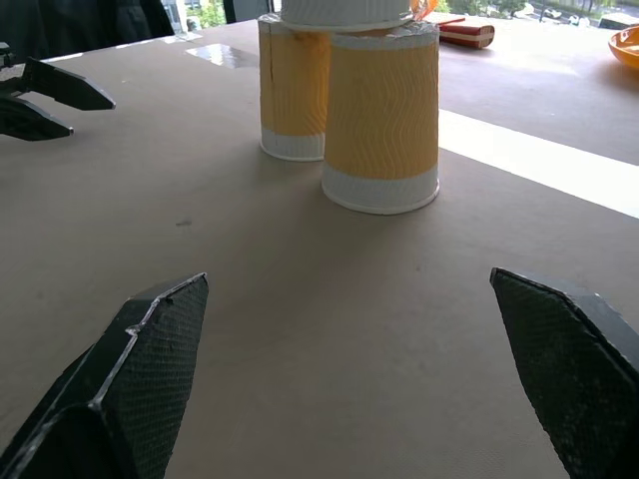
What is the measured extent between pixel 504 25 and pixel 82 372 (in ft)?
2.362

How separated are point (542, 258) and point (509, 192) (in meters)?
0.063

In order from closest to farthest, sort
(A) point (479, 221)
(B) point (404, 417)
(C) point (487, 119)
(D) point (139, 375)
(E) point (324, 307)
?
(D) point (139, 375) → (B) point (404, 417) → (E) point (324, 307) → (A) point (479, 221) → (C) point (487, 119)

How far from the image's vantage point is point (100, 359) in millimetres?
63

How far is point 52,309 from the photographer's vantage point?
18.2cm

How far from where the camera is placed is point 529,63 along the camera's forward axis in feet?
1.438

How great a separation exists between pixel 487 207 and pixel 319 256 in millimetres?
103

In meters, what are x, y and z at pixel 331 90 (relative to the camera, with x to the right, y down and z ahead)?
(0.009, -0.082, 0.213)

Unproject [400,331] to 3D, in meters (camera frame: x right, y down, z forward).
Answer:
(0.035, 0.036, 0.159)

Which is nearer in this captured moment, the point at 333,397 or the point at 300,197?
the point at 333,397

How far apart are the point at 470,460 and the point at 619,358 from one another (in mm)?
72

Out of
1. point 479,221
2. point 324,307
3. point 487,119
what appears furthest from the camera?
point 487,119

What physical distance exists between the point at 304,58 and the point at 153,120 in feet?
0.604

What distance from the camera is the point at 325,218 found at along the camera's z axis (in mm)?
226

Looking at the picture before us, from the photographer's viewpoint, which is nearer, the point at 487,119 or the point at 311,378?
the point at 311,378

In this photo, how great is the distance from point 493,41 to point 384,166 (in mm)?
441

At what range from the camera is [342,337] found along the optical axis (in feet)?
0.521

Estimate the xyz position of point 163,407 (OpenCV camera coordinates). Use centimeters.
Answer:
(-2.8, 3.1, 7.3)

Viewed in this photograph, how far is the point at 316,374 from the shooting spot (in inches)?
5.74

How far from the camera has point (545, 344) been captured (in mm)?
78

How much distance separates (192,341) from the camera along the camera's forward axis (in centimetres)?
9.0

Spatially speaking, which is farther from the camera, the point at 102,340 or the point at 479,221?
the point at 479,221

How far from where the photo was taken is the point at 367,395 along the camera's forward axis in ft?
0.453
